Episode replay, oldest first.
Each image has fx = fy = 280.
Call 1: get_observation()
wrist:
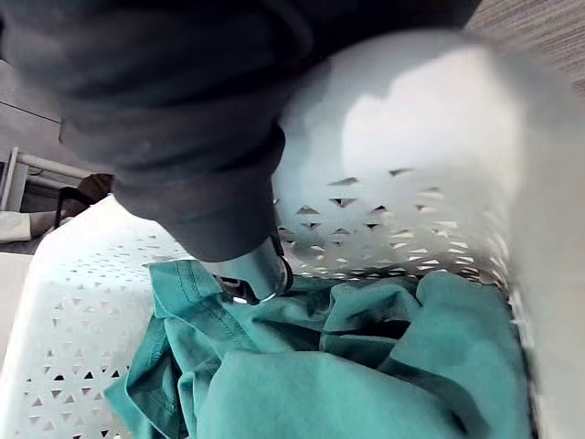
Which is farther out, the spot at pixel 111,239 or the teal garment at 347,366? spot at pixel 111,239
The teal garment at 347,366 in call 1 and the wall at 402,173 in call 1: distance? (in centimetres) 6.5
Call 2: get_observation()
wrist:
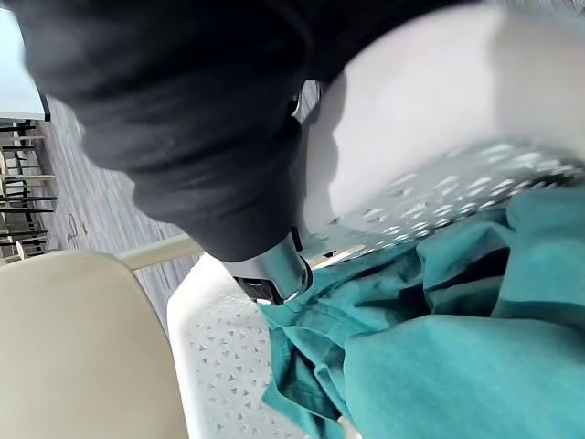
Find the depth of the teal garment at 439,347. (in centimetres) 9.3
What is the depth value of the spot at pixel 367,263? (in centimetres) 14.7
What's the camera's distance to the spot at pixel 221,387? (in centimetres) 20.0
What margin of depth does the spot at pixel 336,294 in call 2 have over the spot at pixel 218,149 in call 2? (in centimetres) 9.7
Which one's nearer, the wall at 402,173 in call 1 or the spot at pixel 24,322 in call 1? wall at 402,173 in call 1
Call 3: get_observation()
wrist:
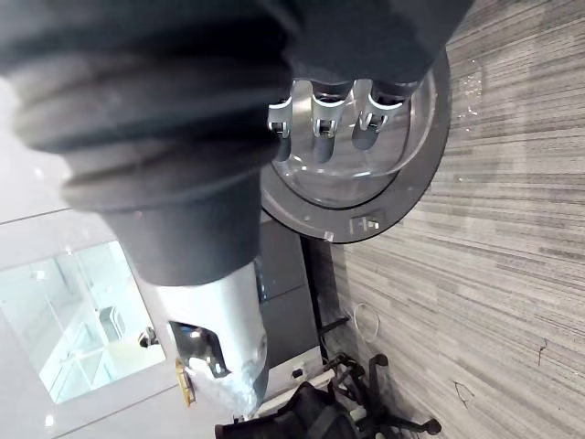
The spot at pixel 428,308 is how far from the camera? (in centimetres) 102.2
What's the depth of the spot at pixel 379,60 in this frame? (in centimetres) 6.7
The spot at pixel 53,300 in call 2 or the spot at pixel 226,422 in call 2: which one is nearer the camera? spot at pixel 226,422 in call 2
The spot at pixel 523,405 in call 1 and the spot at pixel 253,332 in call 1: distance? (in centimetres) 10.8
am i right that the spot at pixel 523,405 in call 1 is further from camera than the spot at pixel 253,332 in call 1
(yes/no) No.
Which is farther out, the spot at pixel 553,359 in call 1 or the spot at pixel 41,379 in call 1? spot at pixel 41,379 in call 1
